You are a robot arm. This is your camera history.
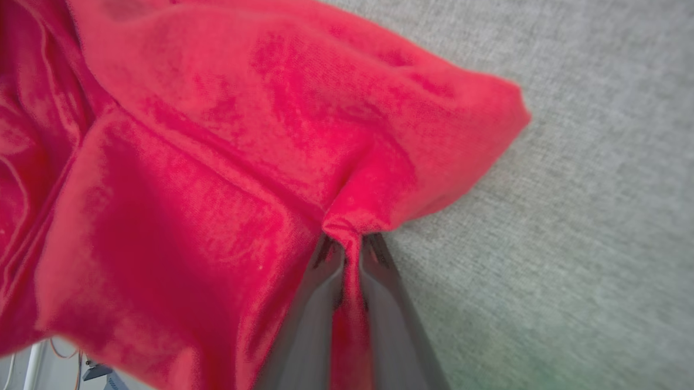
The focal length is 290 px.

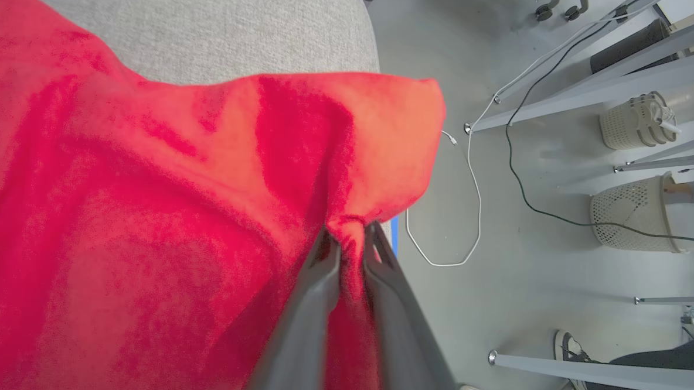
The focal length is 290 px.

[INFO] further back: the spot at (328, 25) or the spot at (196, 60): the spot at (328, 25)
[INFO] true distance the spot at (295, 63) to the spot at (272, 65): 1.9 centimetres
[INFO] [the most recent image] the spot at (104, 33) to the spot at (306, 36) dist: 13.3 centimetres
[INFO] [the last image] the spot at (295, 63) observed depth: 21.4 centimetres
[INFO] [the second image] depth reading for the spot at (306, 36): 22.7 centimetres
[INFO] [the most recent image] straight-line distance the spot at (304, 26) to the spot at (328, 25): 2.8 centimetres
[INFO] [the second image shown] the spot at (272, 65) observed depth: 20.2 centimetres
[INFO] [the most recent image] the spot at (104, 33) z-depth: 14.6 centimetres
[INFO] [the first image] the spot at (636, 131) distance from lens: 7.1 centimetres
